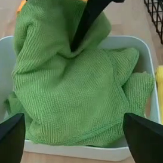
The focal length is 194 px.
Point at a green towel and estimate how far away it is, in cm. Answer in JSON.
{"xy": [69, 89], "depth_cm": 19.2}
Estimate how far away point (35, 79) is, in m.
0.185
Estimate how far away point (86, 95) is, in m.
0.192
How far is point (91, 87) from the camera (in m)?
0.197
